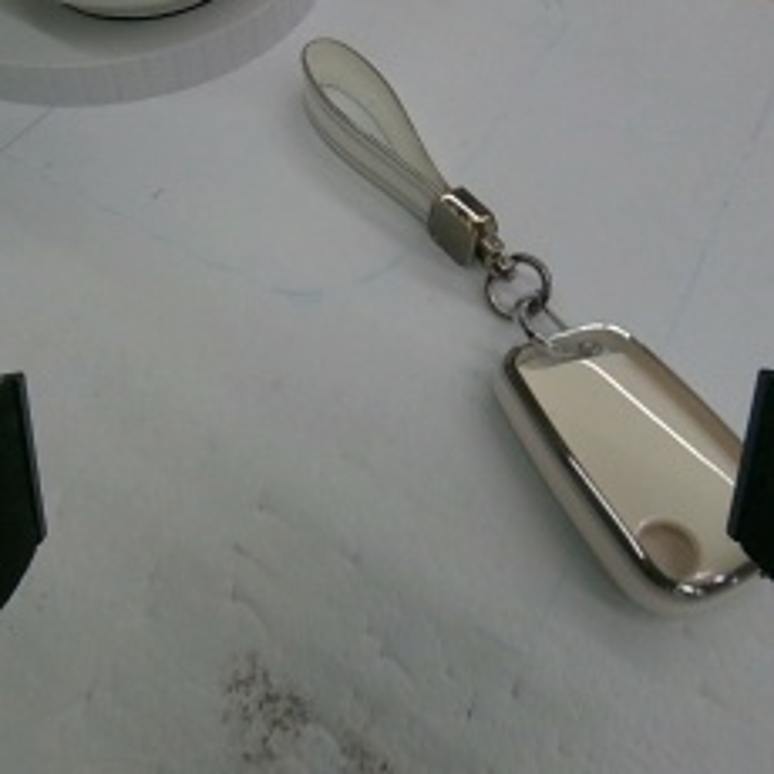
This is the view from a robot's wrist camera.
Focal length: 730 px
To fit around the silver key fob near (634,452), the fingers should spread 4.0cm.
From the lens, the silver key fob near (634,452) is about 15.9cm away.
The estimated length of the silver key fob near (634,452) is 6.5cm.
